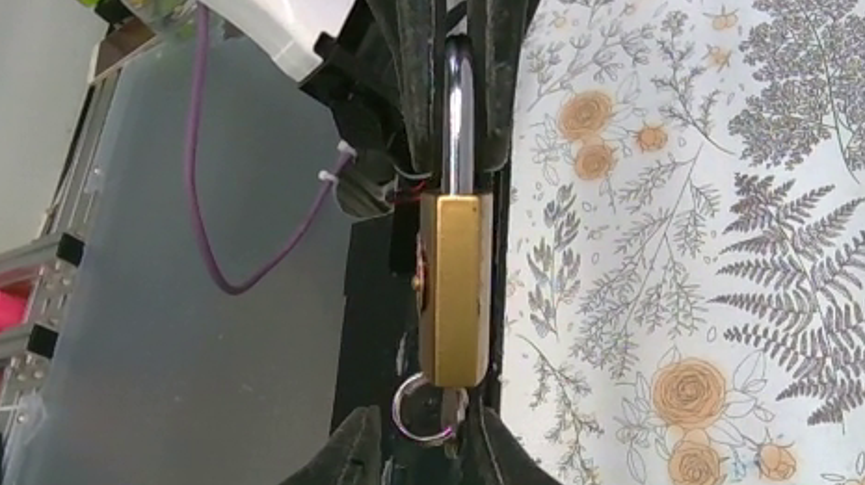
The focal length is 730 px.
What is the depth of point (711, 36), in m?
0.477
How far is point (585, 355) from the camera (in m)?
0.438
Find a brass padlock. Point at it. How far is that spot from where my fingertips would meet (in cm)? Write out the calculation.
Where the fingertips would meet: at (423, 421), depth ≈ 14.9 cm
Brass padlock: at (452, 283), depth ≈ 11.7 cm
Ahead = object depth - fingertip depth = 11.7 - 14.9 = -3.2 cm
Right of the fingertips ≈ 0.5 cm
Down from the fingertips ≈ -2.6 cm
Distance = sqrt(ahead^2 + right^2 + down^2) = sqrt((-3.2)^2 + 0.5^2 + (-2.6)^2) = 4.2 cm
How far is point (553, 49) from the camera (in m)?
0.546
